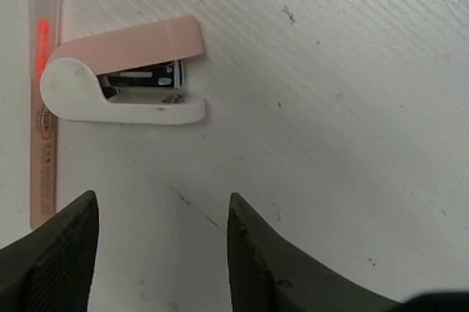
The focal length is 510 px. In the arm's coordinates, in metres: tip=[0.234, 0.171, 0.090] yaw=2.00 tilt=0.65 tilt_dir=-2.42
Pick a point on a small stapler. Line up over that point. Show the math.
Small stapler: at (118, 76)
Where the gripper would land: (207, 138)
Offset right in the picture ≈ -0.034 m
Offset up in the picture ≈ 0.029 m
Picture right, in the arm's axes = (cos(yaw), sin(yaw)) = (cos(2.00), sin(2.00)) = (-0.416, 0.909)
Picture up, in the arm's axes = (-sin(yaw), cos(yaw)) = (-0.909, -0.416)
Move = offset right * picture right + offset up * picture up = -0.034 * (-0.416, 0.909) + 0.029 * (-0.909, -0.416) = (-0.012, -0.043) m
Goal = tip + move = (0.234, 0.171) + (-0.012, -0.043) = (0.222, 0.128) m
Distance to move = sqrt((-0.012)^2 + (-0.043)^2) = 0.045 m
Already lined up (within 0.02 m)? 0.045 >= 0.02, so no
